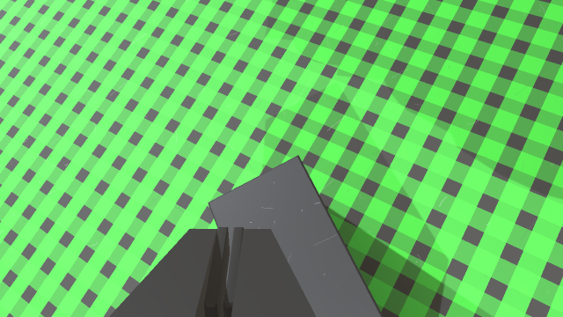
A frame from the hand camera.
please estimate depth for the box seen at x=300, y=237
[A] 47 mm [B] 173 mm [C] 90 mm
[B] 173 mm

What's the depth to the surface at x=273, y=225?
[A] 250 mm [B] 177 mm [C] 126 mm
[B] 177 mm

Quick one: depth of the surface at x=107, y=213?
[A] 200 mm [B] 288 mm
[B] 288 mm

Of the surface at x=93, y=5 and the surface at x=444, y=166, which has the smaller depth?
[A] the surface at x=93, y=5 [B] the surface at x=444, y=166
[B] the surface at x=444, y=166

